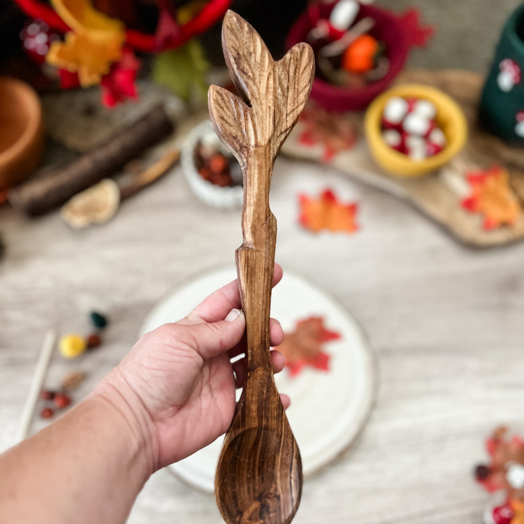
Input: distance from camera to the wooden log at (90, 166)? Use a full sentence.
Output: The camera sees the wooden log at (90, 166) at a depth of 81.0 centimetres.
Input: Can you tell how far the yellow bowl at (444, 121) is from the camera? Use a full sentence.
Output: The yellow bowl at (444, 121) is at a depth of 79.5 centimetres.
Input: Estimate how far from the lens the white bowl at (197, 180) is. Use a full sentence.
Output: From the lens, the white bowl at (197, 180) is about 78.9 centimetres away.
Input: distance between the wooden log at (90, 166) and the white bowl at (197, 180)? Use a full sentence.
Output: Taking depth into account, the wooden log at (90, 166) and the white bowl at (197, 180) are 13.6 centimetres apart.
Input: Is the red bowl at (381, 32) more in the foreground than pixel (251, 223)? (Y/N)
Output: N
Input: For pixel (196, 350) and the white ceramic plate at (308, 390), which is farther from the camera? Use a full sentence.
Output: When pixel (196, 350) and the white ceramic plate at (308, 390) are compared by camera distance, the farther is the white ceramic plate at (308, 390).
